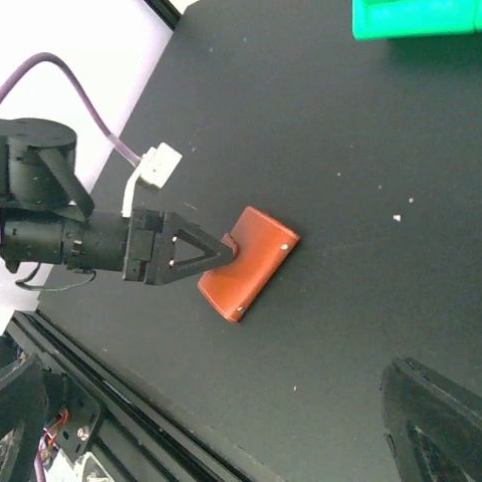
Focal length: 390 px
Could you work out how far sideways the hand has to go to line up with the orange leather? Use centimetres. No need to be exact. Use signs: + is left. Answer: -5
